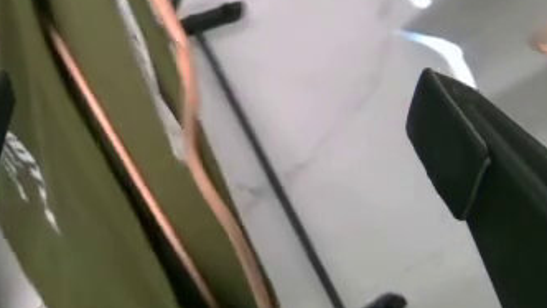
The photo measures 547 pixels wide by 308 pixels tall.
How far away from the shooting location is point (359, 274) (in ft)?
3.845

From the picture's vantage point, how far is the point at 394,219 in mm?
1239

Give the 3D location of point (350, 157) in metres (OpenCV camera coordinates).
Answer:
(0.162, 0.003, 1.246)

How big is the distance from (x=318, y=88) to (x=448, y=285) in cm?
49.9

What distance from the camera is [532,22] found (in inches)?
47.11

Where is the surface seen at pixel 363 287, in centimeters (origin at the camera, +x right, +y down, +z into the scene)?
(17.2, 26.6, 116.6)

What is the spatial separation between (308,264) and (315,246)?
40 mm

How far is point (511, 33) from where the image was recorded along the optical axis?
1253 mm

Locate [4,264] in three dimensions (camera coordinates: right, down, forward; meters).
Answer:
(-0.380, 0.159, 0.718)

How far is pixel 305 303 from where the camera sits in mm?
1114

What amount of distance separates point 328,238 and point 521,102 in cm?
53.4

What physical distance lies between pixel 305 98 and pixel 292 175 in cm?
18.8

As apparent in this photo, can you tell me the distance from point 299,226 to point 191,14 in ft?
1.739

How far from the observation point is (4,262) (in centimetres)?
71.8

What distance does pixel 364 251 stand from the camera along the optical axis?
1.190 meters

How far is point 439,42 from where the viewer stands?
4.581 feet

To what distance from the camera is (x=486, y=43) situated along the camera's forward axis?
1318 mm

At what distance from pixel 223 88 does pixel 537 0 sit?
66.2cm
